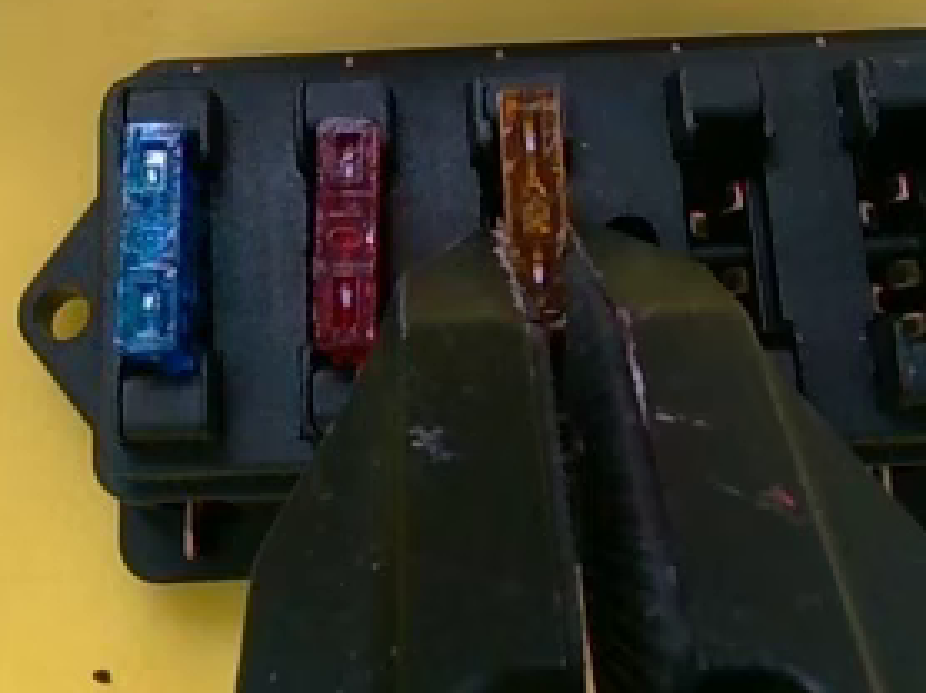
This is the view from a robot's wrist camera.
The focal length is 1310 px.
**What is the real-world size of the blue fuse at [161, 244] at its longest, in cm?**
Roughly 2.1 cm at its longest.

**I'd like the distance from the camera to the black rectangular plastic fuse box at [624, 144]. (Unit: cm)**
Looks like 11.7 cm.

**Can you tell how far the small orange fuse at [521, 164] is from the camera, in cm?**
The depth is 10.9 cm.

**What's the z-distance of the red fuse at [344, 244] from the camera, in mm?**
I'd say 110 mm.

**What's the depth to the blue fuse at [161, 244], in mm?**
It's roughly 108 mm from the lens.

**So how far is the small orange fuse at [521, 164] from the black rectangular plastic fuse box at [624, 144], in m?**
roughly 0.013 m

